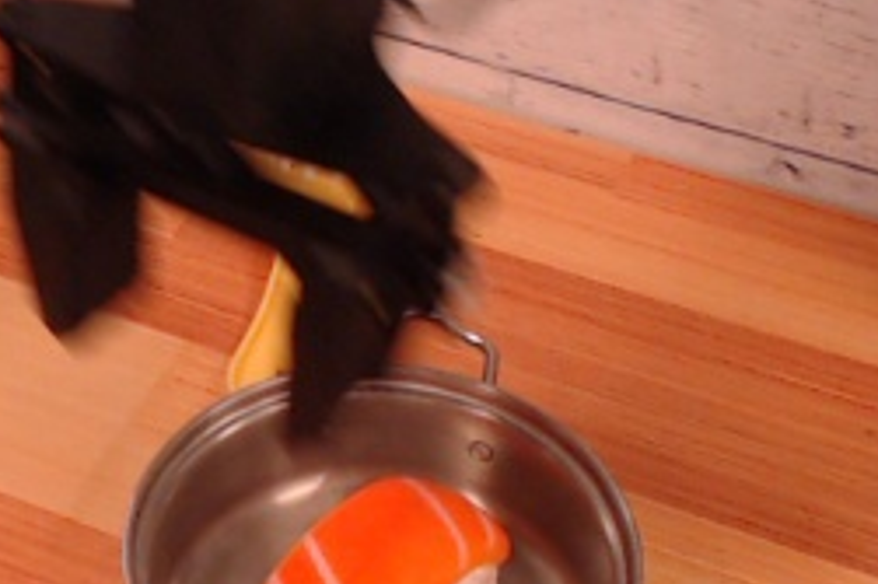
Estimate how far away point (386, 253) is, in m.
0.37
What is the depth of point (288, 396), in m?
0.39
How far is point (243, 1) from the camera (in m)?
0.35
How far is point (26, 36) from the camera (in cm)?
38.9
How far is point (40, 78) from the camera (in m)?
0.40
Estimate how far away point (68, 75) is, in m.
0.40
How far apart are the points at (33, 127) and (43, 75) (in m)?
0.01
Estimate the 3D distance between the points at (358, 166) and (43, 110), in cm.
6.6
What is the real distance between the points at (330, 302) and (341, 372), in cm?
1.6
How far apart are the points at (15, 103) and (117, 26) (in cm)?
2.4
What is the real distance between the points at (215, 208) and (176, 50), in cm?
3.7
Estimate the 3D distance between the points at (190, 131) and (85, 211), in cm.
4.9
